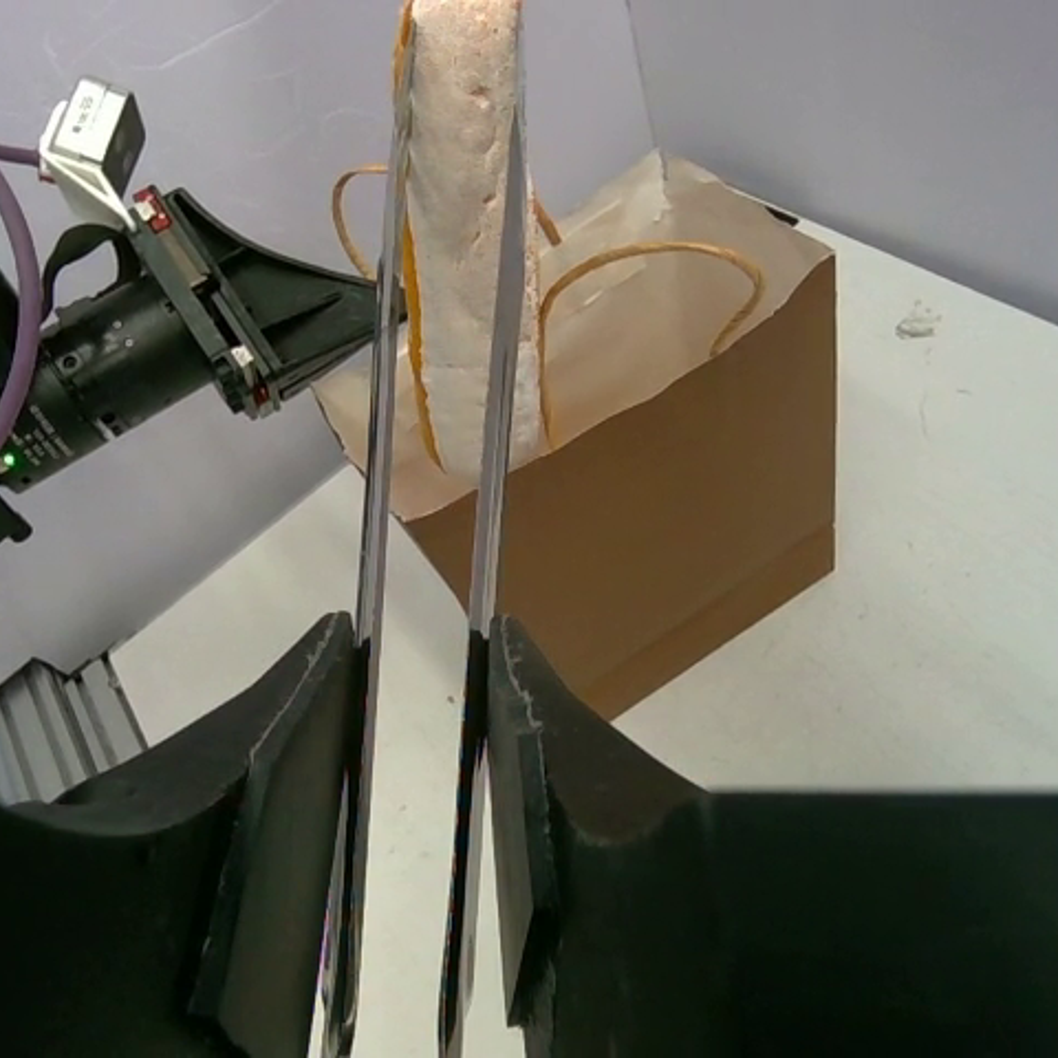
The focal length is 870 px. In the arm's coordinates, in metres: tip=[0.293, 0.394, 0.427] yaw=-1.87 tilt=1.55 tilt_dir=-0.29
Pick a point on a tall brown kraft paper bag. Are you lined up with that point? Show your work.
Tall brown kraft paper bag: at (673, 516)
Where the gripper would land if lowered vertically: (704, 1018)
Gap right in the image ~ 0.038 m (as if seen from straight overhead; perspective puts the point's pixel left of the landing spot)
Gap up in the image ~ 0.191 m
Image right, in the arm's axes = (cos(yaw), sin(yaw)) = (cos(-1.87), sin(-1.87)) = (-0.295, -0.956)
Image up, in the arm's axes = (-sin(yaw), cos(yaw)) = (0.956, -0.295)
Move = gap right * image right + gap up * image up = 0.038 * (-0.295, -0.956) + 0.191 * (0.956, -0.295) = (0.171, -0.093) m
Target = tip + move = (0.293, 0.394) + (0.171, -0.093) = (0.464, 0.301) m
Distance to move = sqrt(0.171**2 + (-0.093)**2) = 0.195 m
Lined up (within 0.02 m)? 0.195 >= 0.02, so no
